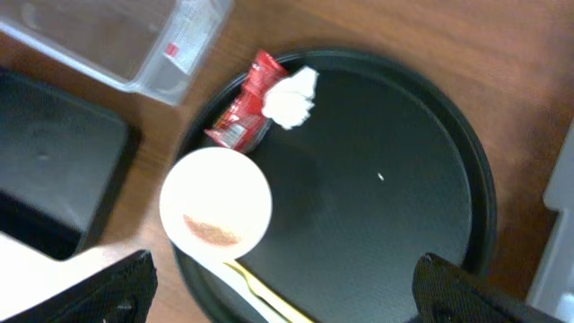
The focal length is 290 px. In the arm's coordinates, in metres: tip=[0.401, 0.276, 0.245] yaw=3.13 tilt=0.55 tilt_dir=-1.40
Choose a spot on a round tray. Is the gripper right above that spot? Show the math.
Round tray: pixel (394, 179)
Going straight down, the gripper lands at: (309, 214)
Gap right in the picture ≈ 0.098 m
Gap up in the picture ≈ 0.041 m
Picture right, in the arm's axes = (cos(yaw), sin(yaw)) = (cos(3.13), sin(3.13)) = (-1.000, 0.012)
Picture up, in the arm's axes = (-sin(yaw), cos(yaw)) = (-0.012, -1.000)
Move = gap right * picture right + gap up * picture up = 0.098 * (-1.000, 0.012) + 0.041 * (-0.012, -1.000) = (-0.098, -0.040) m
New position = tip + move = (0.401, 0.276) + (-0.098, -0.040) = (0.303, 0.236) m
Distance to move = sqrt((-0.098)^2 + (-0.040)^2) = 0.106 m
Lined up (within 0.02 m)? 0.106 >= 0.02, so no
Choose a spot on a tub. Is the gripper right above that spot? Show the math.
Tub: pixel (117, 36)
Going straight down, the gripper lands at: (309, 214)
Gap right in the picture ≈ -0.265 m
Gap up in the picture ≈ 0.239 m
Picture right, in the arm's axes = (cos(yaw), sin(yaw)) = (cos(3.13), sin(3.13)) = (-1.000, 0.012)
Picture up, in the arm's axes = (-sin(yaw), cos(yaw)) = (-0.012, -1.000)
Move = gap right * picture right + gap up * picture up = -0.265 * (-1.000, 0.012) + 0.239 * (-0.012, -1.000) = (0.262, -0.242) m
New position = tip + move = (0.401, 0.276) + (0.262, -0.242) = (0.663, 0.034) m
Distance to move = sqrt(0.262^2 + (-0.242)^2) = 0.357 m
Lined up (within 0.02 m)? 0.357 >= 0.02, so no
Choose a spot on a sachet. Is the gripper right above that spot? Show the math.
Sachet: pixel (247, 113)
Going straight down, the gripper lands at: (309, 214)
Gap right in the picture ≈ -0.073 m
Gap up in the picture ≈ 0.119 m
Picture right, in the arm's axes = (cos(yaw), sin(yaw)) = (cos(3.13), sin(3.13)) = (-1.000, 0.012)
Picture up, in the arm's axes = (-sin(yaw), cos(yaw)) = (-0.012, -1.000)
Move = gap right * picture right + gap up * picture up = -0.073 * (-1.000, 0.012) + 0.119 * (-0.012, -1.000) = (0.072, -0.120) m
New position = tip + move = (0.401, 0.276) + (0.072, -0.120) = (0.473, 0.156) m
Distance to move = sqrt(0.072^2 + (-0.120)^2) = 0.140 m
Lined up (within 0.02 m)? 0.140 >= 0.02, so no
